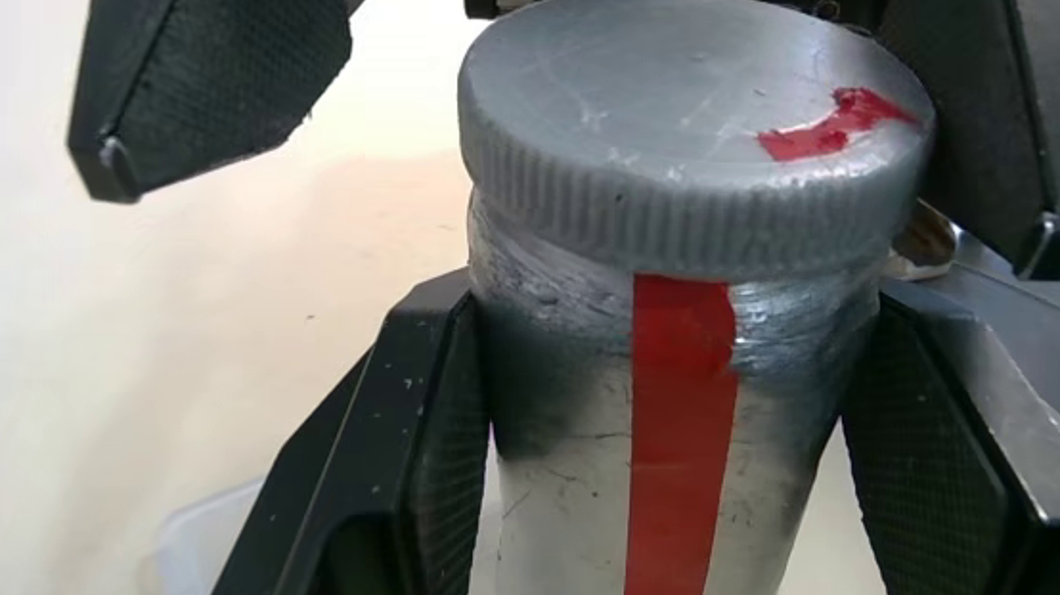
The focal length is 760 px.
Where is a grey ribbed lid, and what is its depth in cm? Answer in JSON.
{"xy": [630, 115], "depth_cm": 6.7}
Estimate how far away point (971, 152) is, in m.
0.07
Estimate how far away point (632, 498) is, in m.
0.08
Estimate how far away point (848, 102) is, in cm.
7.0
